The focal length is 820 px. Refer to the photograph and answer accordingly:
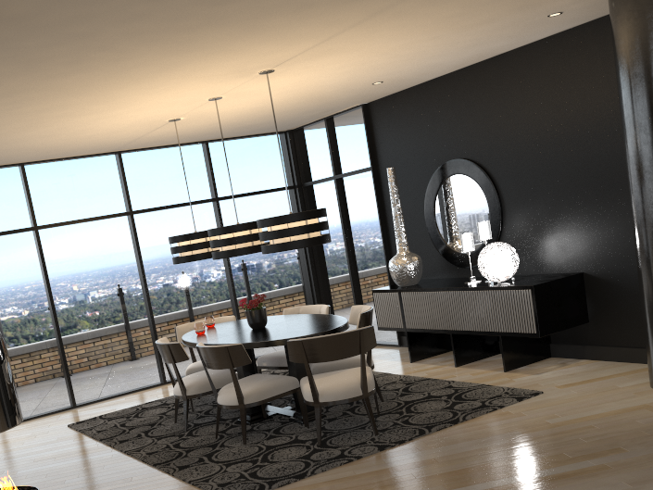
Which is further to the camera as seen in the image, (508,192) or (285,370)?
(285,370)

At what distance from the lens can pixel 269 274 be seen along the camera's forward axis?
1031 cm

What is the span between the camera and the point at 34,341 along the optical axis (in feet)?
28.6

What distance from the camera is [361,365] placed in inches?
228

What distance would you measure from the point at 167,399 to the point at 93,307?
150cm

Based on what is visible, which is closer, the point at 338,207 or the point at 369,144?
the point at 369,144

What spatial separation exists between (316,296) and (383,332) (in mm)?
1232

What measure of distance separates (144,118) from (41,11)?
11.8 ft

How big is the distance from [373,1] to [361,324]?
2.73 metres

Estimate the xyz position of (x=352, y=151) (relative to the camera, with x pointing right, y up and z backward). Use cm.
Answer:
(29, 105, -961)

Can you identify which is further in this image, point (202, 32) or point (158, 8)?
point (202, 32)

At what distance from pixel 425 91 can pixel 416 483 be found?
4.76 meters

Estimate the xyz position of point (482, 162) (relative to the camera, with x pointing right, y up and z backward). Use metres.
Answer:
(1.45, 0.76, -7.97)

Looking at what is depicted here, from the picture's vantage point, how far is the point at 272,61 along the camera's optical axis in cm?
593

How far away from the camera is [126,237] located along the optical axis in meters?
9.35

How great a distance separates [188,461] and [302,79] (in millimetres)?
3221

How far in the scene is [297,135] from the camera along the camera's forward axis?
10.5 metres

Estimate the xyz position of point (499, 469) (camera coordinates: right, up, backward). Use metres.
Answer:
(1.01, -1.31, -4.74)

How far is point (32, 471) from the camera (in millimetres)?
6366

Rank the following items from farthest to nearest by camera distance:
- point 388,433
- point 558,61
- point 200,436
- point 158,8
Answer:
point 558,61 → point 200,436 → point 388,433 → point 158,8

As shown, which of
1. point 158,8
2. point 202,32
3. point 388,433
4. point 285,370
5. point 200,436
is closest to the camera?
point 158,8

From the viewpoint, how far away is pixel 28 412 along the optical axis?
861 centimetres

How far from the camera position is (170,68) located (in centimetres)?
548
